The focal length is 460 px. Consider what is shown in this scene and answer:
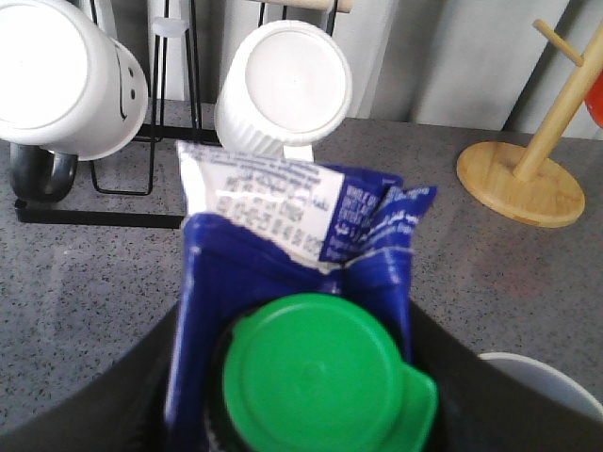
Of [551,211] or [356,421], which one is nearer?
[356,421]

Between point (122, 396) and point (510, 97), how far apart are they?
56.9 centimetres

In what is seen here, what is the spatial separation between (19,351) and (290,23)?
0.847 ft

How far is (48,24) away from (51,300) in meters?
0.175

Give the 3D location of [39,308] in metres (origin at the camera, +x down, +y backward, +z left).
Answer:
(0.068, -0.306, 0.173)

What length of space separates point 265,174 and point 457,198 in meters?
0.403

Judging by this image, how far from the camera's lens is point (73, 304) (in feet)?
1.022

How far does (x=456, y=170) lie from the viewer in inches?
19.39

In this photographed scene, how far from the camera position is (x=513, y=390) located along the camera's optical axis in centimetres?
7.3

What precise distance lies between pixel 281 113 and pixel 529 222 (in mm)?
286

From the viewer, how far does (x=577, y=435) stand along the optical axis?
0.204 ft

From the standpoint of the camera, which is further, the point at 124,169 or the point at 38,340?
the point at 124,169

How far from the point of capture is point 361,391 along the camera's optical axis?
75mm

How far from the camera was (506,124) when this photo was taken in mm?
574

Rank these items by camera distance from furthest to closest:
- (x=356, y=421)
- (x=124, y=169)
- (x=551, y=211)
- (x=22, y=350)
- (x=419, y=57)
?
(x=419, y=57) → (x=551, y=211) → (x=124, y=169) → (x=22, y=350) → (x=356, y=421)

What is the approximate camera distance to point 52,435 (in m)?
0.062

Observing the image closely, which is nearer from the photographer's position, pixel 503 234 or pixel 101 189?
pixel 101 189

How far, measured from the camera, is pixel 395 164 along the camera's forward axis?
48.9 centimetres

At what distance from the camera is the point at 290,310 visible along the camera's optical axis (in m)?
0.082

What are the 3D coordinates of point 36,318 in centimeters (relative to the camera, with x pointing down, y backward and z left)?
(7.3, -30.0, 17.1)

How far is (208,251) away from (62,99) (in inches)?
8.93

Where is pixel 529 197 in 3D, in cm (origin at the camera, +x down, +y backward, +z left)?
(-0.8, -45.1, -22.0)

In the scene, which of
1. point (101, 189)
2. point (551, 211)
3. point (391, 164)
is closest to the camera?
point (101, 189)
